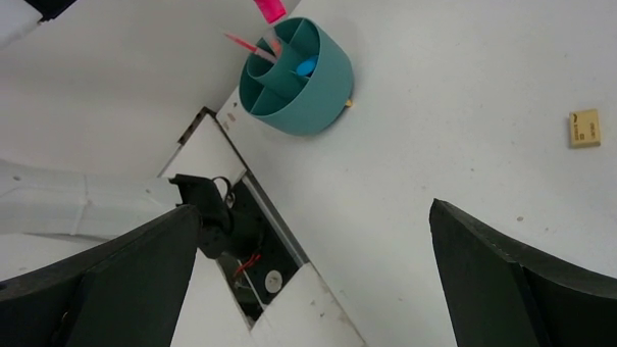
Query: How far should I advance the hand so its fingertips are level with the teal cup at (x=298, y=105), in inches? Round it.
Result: Approximately 11 in.
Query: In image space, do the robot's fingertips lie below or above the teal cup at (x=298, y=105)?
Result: Below.
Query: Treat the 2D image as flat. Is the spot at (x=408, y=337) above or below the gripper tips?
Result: Below.
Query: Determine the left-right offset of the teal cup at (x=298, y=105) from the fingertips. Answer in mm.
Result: Left by 30 mm.
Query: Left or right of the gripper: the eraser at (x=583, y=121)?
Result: Right.
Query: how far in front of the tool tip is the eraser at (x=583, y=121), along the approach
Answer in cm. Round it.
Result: Approximately 18 cm.
